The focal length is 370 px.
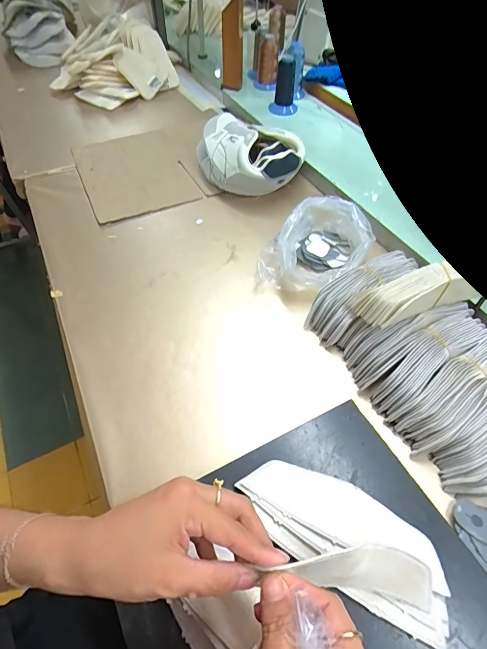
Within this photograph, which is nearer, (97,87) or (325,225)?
(325,225)

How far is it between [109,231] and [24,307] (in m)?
0.94

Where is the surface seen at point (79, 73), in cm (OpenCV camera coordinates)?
(-43.3, -66.4, 98.2)

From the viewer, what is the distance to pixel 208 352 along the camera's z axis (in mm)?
514

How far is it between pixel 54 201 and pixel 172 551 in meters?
0.70

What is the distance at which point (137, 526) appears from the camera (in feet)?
0.73

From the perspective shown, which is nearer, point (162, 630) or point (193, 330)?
point (162, 630)

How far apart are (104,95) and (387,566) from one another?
3.752 feet

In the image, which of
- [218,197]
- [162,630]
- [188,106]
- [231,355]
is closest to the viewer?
[162,630]

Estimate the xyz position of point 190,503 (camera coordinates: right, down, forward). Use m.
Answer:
(-0.033, 0.111, 0.231)

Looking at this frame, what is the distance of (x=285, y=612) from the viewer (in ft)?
0.71

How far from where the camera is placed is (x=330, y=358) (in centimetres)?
50.9

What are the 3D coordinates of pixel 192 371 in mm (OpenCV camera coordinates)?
(-67, 62, 492)

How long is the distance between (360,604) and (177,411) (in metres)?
0.26

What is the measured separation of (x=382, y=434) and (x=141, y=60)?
1094mm

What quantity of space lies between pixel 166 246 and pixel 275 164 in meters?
0.24

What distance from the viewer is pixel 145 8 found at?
3.785 ft

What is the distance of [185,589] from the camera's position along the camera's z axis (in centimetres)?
22.1

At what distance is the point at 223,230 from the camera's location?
0.67m

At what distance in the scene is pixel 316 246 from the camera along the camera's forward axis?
623 mm

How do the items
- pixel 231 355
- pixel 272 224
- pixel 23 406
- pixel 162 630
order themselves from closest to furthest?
pixel 162 630 → pixel 231 355 → pixel 272 224 → pixel 23 406

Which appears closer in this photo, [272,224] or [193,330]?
[193,330]

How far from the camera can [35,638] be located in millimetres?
356
